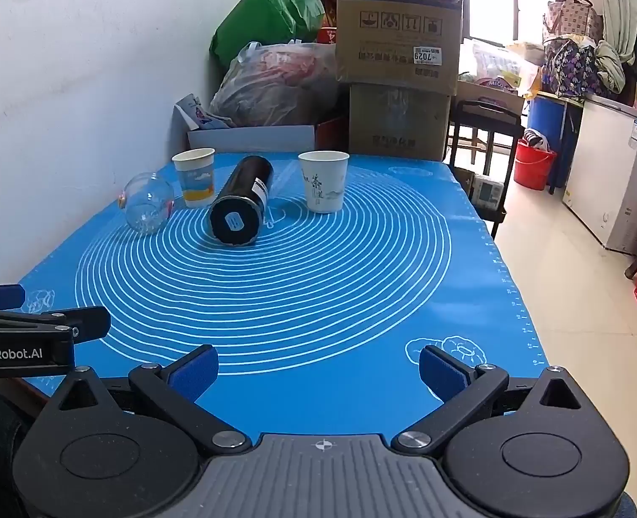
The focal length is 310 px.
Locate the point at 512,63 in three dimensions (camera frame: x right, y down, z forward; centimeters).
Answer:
(51.9, -54.0, 61.0)

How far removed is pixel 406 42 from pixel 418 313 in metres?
0.550

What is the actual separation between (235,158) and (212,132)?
124 mm

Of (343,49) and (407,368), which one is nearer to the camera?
(407,368)

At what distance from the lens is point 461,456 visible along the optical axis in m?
0.046

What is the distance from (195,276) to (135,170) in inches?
18.10

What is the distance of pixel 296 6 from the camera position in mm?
742

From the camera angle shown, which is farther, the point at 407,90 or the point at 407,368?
the point at 407,90

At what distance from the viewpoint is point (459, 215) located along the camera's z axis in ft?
1.441

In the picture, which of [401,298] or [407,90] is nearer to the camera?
[401,298]

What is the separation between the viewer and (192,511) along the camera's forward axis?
1.35 inches

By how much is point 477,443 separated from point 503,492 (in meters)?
0.015

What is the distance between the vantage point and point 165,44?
0.592m

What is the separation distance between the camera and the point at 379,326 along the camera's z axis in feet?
0.855

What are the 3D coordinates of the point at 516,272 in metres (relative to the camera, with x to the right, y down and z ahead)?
(0.806, 0.043, 1.104)

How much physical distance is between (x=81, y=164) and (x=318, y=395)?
58.0 cm

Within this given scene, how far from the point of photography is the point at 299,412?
0.637 ft

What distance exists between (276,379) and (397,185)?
0.422 metres

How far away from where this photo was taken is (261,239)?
1.258 feet

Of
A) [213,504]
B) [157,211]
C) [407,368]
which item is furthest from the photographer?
[157,211]

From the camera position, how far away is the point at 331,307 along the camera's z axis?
0.920 feet

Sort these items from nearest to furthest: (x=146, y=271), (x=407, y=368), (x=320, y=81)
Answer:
1. (x=407, y=368)
2. (x=146, y=271)
3. (x=320, y=81)

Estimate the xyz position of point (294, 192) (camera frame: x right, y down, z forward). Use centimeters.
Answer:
(-3.9, -10.8, 50.6)
